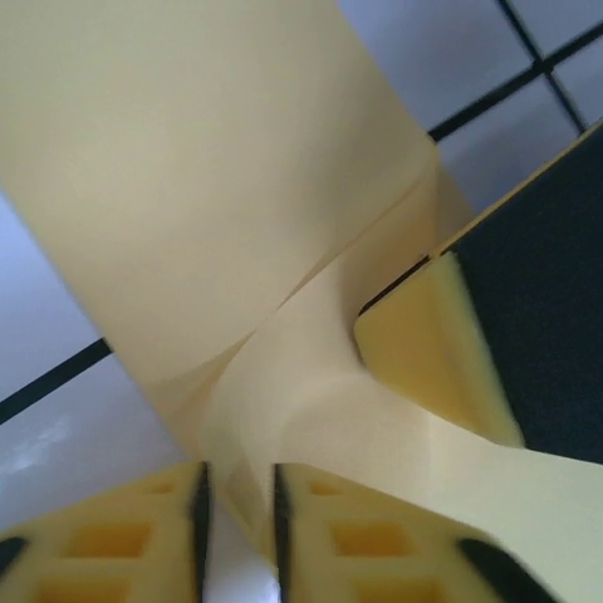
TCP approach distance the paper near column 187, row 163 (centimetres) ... 5
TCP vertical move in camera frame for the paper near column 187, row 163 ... up
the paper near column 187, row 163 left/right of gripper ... left
